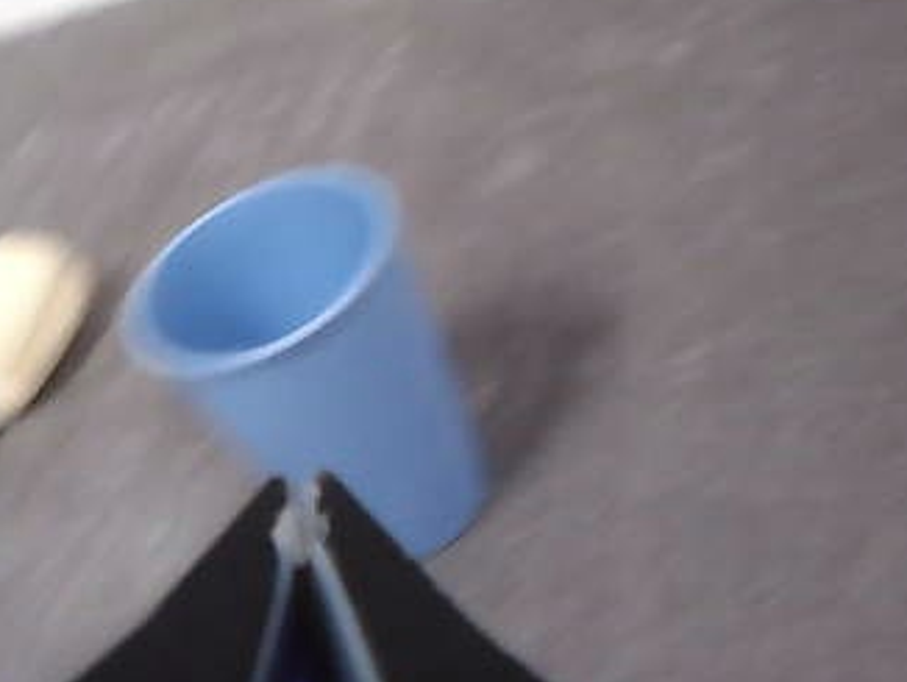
distance, fingertips to the cup: 195 millimeters
